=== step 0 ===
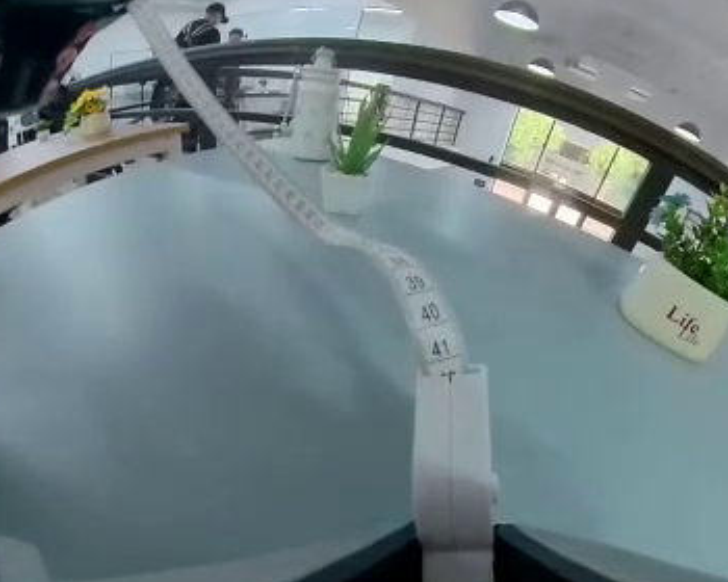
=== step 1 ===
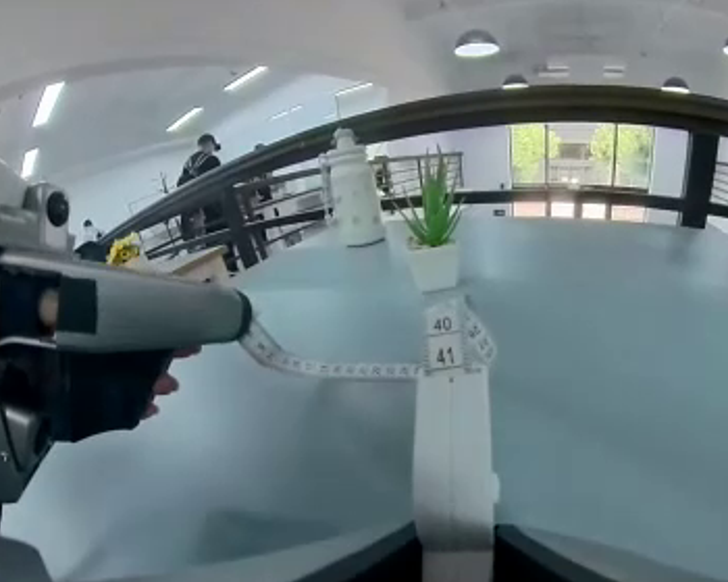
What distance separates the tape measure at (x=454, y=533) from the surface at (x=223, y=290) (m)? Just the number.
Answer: 0.129
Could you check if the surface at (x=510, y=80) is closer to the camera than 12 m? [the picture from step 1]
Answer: Yes.
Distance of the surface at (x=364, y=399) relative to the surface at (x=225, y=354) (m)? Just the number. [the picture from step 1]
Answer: 0.180
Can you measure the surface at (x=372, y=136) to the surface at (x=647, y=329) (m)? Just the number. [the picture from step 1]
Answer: 0.775
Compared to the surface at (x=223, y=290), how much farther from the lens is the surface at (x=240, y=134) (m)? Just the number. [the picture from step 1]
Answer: 5.348
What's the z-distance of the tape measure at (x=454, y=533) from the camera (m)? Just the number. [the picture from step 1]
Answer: 0.072
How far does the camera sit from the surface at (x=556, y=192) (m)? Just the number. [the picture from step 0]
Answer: 0.665
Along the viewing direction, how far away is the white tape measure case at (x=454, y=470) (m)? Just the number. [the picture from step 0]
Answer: 0.080
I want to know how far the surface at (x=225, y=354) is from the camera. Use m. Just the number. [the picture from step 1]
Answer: 0.309
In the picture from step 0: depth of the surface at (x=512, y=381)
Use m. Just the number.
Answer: 0.176
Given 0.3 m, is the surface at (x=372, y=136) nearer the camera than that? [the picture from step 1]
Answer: No.
